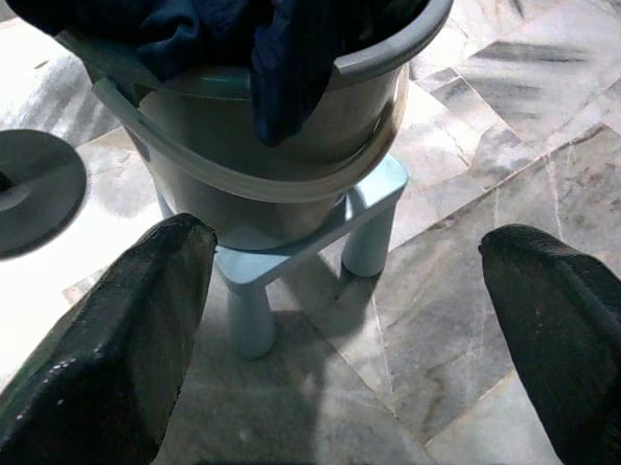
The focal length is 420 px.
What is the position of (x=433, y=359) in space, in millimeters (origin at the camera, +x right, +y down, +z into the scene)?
(212, 221, 733)

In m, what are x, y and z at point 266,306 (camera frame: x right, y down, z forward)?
(-0.062, 0.104, 0.595)

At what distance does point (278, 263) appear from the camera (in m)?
0.499

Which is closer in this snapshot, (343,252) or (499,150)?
(343,252)

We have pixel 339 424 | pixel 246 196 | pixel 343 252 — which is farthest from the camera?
pixel 343 252

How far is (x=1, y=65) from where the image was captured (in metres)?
0.966

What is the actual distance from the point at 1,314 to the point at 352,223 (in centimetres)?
61.0

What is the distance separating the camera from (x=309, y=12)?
18.5cm

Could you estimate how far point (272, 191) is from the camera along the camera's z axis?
30.3cm

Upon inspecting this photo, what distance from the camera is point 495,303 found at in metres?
0.100

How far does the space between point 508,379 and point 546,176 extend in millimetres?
480

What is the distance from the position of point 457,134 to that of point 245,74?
86.3cm

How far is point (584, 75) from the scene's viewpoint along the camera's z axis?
111.9 centimetres

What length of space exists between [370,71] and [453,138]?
79.3cm

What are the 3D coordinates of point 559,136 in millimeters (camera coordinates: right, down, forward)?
(599, -231, 1007)

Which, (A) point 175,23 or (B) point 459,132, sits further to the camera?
(B) point 459,132

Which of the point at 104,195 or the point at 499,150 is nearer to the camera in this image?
the point at 104,195

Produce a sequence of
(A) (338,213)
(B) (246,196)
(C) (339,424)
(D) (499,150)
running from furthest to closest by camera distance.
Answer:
(D) (499,150) > (C) (339,424) > (A) (338,213) > (B) (246,196)

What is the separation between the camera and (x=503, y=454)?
0.672 meters

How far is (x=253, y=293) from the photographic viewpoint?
1.709ft

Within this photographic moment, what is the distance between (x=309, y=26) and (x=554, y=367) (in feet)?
0.556

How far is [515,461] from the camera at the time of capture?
2.193 ft

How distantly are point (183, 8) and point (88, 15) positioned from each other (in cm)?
4.8
